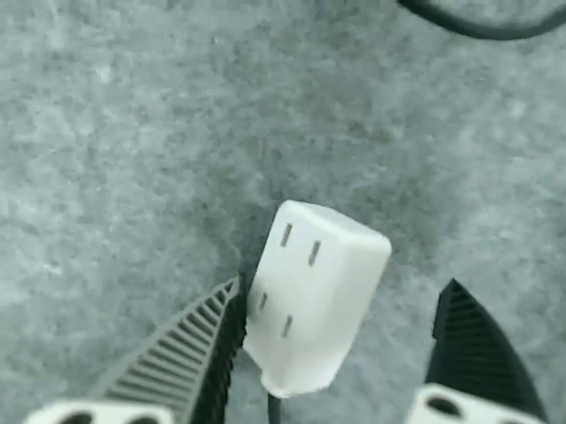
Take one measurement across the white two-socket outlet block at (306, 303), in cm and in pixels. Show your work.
Physical size ≈ 3.1 cm
Edges: (253, 281), (359, 325)
Apparent size = √((359 − 253)² + (325 − 281)²) = 115 px
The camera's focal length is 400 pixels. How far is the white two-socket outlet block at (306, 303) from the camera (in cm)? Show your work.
Depth = focal length × physical size / apparent size = 400 × 3.1 / 115 = 10.8 cm
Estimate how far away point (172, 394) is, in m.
0.076
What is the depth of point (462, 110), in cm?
13.1
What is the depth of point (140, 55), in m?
0.110
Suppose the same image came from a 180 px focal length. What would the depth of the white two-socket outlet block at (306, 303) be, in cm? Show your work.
Depth = focal length × physical size / apparent size = 180 × 3.1 / 115 = 4.9 cm
